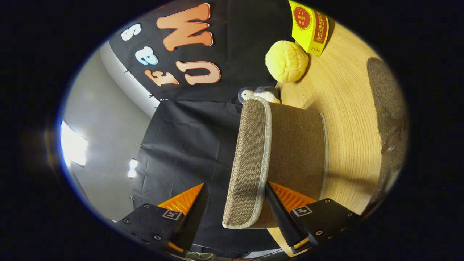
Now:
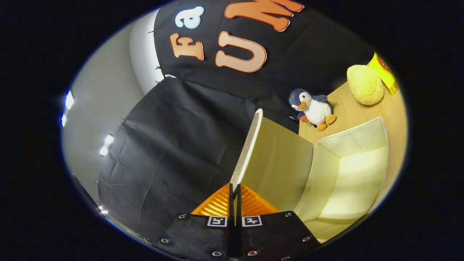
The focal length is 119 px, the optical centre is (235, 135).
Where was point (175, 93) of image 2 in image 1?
[172, 112]
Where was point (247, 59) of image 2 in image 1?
[207, 74]
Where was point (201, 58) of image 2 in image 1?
[177, 83]
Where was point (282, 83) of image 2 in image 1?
[243, 81]
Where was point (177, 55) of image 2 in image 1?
[159, 84]
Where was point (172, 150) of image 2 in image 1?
[182, 156]
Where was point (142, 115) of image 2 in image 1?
[153, 136]
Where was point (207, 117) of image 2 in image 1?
[201, 125]
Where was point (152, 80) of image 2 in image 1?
[151, 106]
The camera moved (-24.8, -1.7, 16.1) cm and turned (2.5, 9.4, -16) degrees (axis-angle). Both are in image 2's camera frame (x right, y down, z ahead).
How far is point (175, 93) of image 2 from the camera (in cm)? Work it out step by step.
Same point in image 1: (172, 112)
Lens distortion: too large to triangulate
Depth by eye ≈ 90.4 cm
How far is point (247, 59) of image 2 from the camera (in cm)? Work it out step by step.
Same point in image 1: (207, 74)
Lens distortion: too large to triangulate
Depth by eye ≈ 56.0 cm
